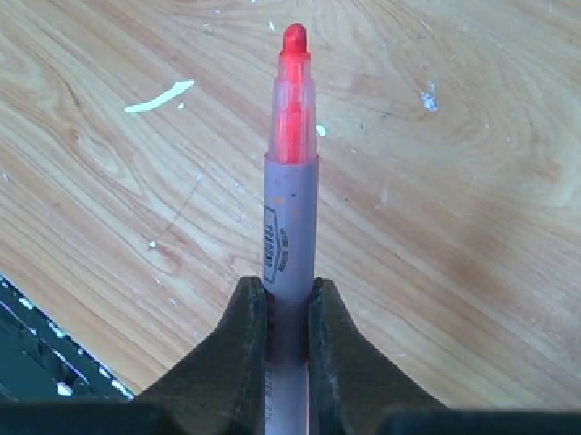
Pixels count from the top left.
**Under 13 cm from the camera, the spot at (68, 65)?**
no

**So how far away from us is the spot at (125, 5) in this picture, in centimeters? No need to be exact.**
27

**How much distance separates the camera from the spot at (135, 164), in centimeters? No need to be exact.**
27

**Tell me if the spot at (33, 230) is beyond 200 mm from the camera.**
yes

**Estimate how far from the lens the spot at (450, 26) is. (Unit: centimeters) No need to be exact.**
23

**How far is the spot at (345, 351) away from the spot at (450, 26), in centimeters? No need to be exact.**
17

